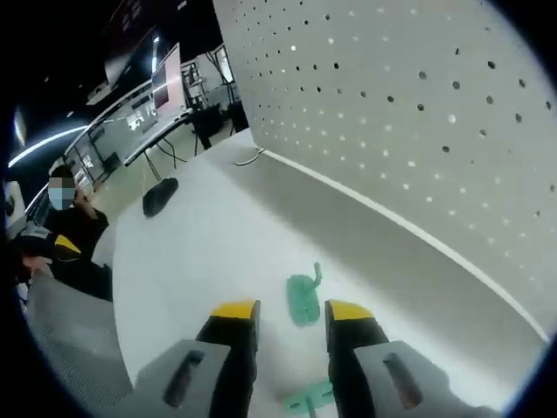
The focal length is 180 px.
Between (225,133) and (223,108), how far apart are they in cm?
116.3

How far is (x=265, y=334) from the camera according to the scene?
0.129 m

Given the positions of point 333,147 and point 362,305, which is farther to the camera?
point 333,147

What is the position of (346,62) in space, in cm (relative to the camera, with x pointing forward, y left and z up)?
(11.1, -5.4, 12.4)

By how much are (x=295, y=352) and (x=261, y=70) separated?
31.5cm

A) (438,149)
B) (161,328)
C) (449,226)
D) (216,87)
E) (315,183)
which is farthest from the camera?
(216,87)

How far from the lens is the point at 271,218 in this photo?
223 mm

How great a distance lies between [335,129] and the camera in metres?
0.175

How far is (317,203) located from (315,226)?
0.035m

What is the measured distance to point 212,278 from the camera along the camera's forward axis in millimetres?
180

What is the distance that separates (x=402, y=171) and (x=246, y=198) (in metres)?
0.203

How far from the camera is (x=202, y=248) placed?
0.214 metres

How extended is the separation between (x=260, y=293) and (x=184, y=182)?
0.998ft

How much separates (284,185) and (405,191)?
6.35 inches

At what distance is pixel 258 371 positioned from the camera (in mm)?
106

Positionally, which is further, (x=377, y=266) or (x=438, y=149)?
(x=377, y=266)

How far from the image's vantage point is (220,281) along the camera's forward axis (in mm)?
176

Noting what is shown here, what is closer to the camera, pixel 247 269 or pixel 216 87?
pixel 247 269

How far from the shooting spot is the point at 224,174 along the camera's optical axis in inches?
13.05

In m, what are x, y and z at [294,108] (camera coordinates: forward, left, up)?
(0.204, -0.018, 0.123)

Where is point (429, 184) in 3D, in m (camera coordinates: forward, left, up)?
(0.117, -0.127, 0.022)

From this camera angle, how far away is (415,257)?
14.0cm

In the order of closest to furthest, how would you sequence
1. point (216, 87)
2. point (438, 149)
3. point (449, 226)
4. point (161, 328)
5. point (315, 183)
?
point (438, 149) < point (449, 226) < point (161, 328) < point (315, 183) < point (216, 87)
